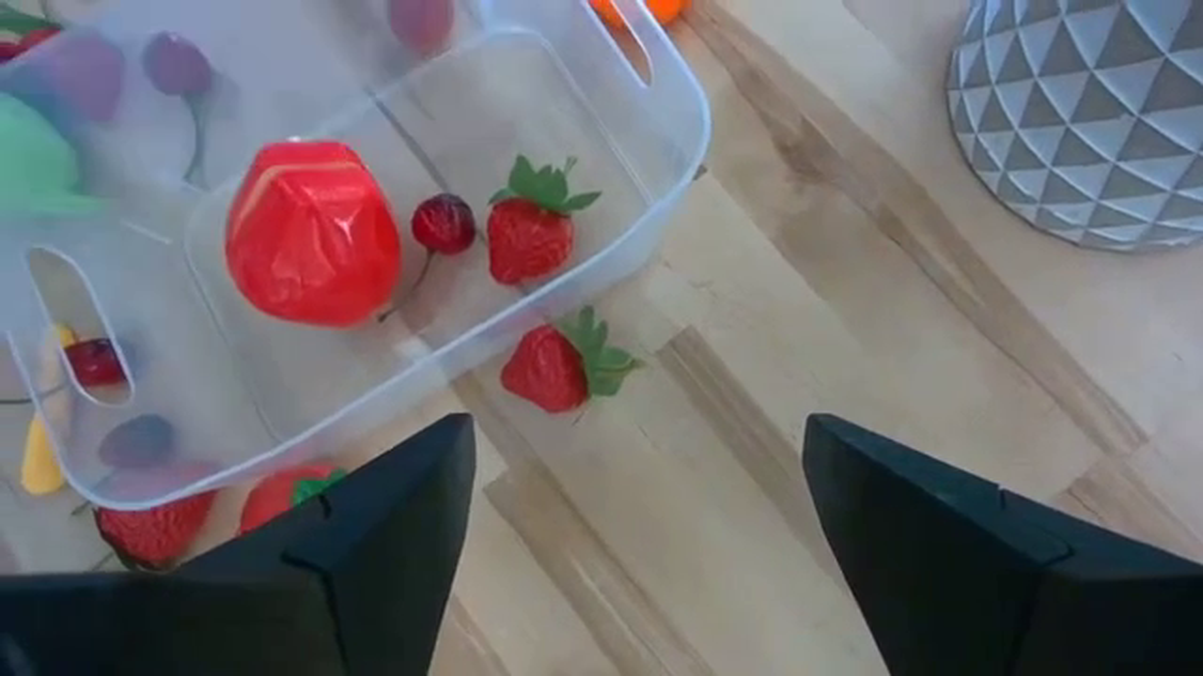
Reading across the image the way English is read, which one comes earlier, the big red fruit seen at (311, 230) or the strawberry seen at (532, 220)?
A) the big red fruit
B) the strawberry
A) the big red fruit
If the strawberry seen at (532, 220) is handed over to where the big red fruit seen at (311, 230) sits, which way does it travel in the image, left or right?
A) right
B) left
B) left
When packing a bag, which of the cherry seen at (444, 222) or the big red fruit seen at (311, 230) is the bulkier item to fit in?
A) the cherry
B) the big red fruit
B) the big red fruit
